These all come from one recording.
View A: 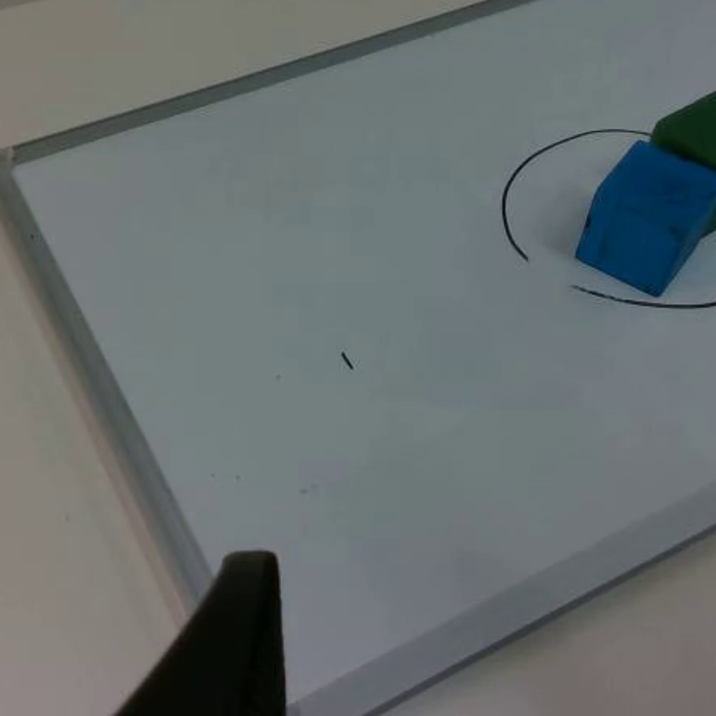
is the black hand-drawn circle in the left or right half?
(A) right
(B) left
A

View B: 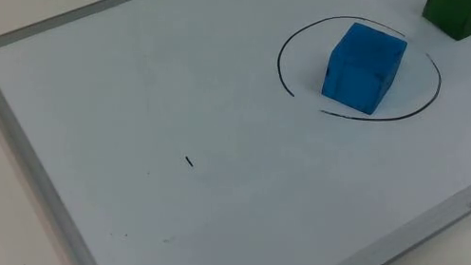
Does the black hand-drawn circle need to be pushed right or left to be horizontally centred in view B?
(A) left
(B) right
A

